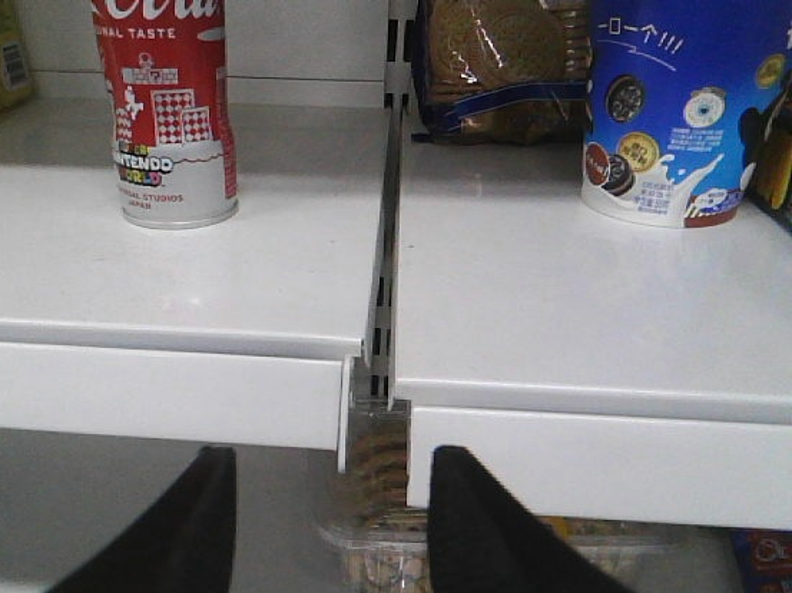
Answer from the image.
The remaining forward travel before the fingers are even with the coke is 19 centimeters.
The along-axis distance from the fingertips to the biscuit bag works out to 32 centimeters.
From the end effector fingertips to the blue cup it is 23 centimeters.
In this image, the coke sits on the gripper's left.
The sideways correction needed to align the end effector with the biscuit bag is 10 centimeters to the right.
From the hand camera's perspective, the coke is offset from the gripper centerline by 4 centimeters up.
In the wrist camera image, pointing straight at the biscuit bag requires the gripper to move up.
